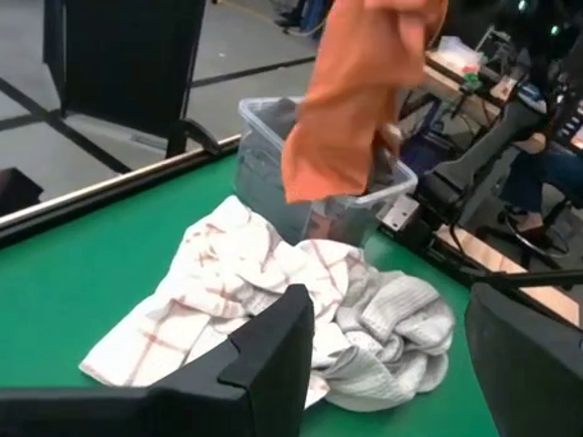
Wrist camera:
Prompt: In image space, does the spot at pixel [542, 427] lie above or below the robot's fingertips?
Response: below

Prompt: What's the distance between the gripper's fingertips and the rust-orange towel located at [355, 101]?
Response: 16.2 in

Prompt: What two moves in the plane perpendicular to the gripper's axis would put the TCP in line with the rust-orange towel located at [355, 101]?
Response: 0.2 in to the left, then 1.4 in up

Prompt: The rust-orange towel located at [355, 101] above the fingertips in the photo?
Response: yes

